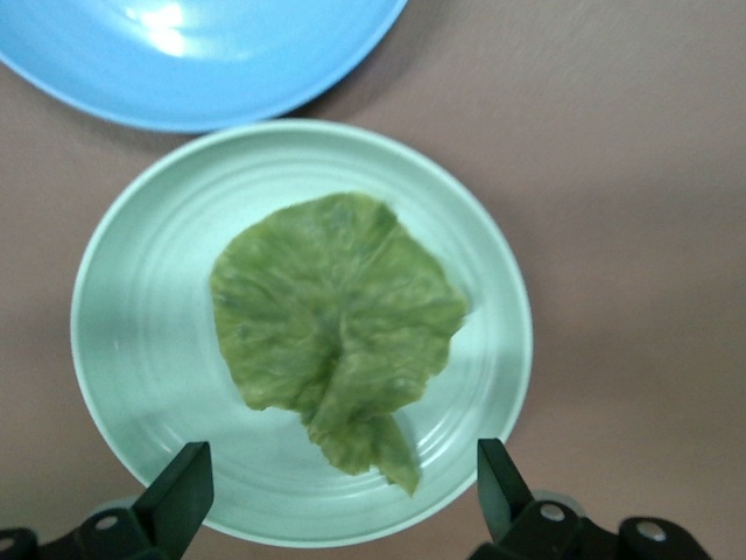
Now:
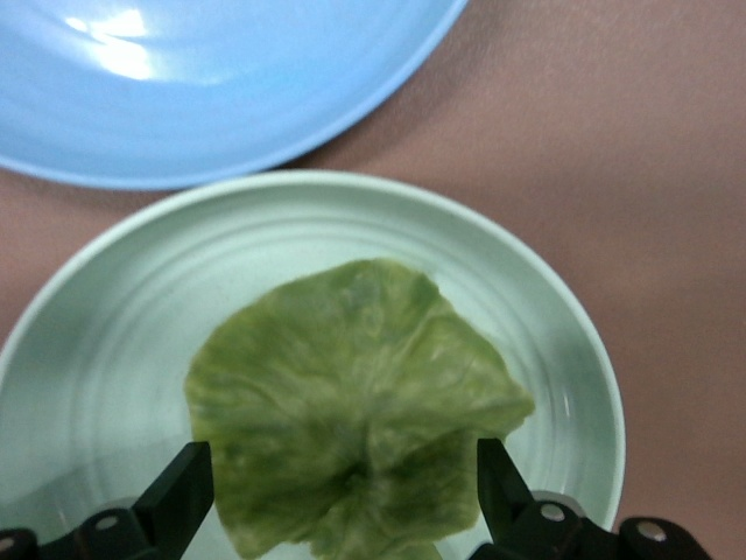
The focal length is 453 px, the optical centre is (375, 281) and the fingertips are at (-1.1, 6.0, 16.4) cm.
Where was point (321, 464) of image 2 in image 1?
[306, 343]
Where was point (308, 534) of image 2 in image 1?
[296, 399]
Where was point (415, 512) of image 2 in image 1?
[376, 384]
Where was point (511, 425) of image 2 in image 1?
[450, 322]
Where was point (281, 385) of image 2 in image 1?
[279, 285]
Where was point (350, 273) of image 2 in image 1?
[331, 202]
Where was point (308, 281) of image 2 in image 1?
[299, 207]
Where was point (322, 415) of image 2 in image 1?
[308, 308]
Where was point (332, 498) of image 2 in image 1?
[314, 371]
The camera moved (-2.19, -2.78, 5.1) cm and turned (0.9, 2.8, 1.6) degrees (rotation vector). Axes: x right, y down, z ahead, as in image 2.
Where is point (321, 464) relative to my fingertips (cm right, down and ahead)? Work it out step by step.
In image 1: (306, 343)
Lens distortion: small
Without the rotation = (306, 343) rotated by (-0.9, -2.8, -1.6) degrees = (285, 353)
Parallax in y = 353 - 464 = -111 px
Pixels from centre = 353 - 281 = 72 px
Depth = (focal length · move down - pixels from centre · move ahead) / parallax = (453 · (-2.78) - 72 · 5.1) / (-111) = (-1259.34 - 367.2) / (-111) = -1626.54 / (-111) = 14.7 cm
Right of the camera = (x - centre x) · depth / focal length = (321 - 375) · 14.7 / 453 = -1.8 cm
Down from the camera = (y - centre y) · depth / focal length = (464 - 281) · 14.7 / 453 = 5.9 cm
From the fingertips = (right, down, depth) - fingertips = (-1.8, 5.9, 14.7) - (-1.1, 6.0, 16.4) = (-0.7, -0.1, -1.7) cm
Between the fingers? yes
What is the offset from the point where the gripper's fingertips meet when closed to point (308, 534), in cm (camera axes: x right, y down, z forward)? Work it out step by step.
In image 1: (296, 399)
Lens distortion: small
Without the rotation = (296, 399) rotated by (-0.9, -2.8, -1.6) degrees = (276, 410)
Parallax in y = 410 - 534 = -124 px
Pixels from centre = 410 - 281 = 129 px
Depth = (focal length · move down - pixels from centre · move ahead) / parallax = (453 · (-2.78) - 129 · 5.1) / (-124) = (-1259.34 - 657.9) / (-124) = -1917.24 / (-124) = 15.5 cm
Right of the camera = (x - centre x) · depth / focal length = (308 - 375) · 15.5 / 453 = -2.3 cm
Down from the camera = (y - centre y) · depth / focal length = (534 - 281) · 15.5 / 453 = 8.7 cm
From the fingertips = (right, down, depth) - fingertips = (-2.3, 8.7, 15.5) - (-1.1, 6.0, 16.4) = (-1.2, 2.7, -0.9) cm
Between the fingers? no
